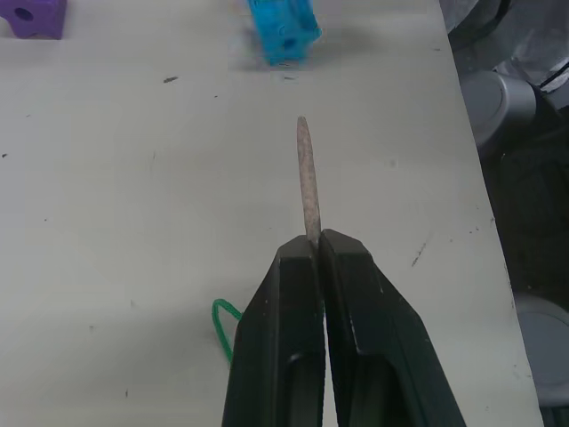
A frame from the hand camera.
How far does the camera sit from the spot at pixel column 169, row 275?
14.6 centimeters

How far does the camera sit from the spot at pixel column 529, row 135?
34.7 centimeters

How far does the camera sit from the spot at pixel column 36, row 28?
17.7 centimeters

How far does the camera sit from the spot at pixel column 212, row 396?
13.2 centimeters

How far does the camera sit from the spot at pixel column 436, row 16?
22.1 centimeters

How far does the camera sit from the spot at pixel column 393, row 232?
16.5 centimeters

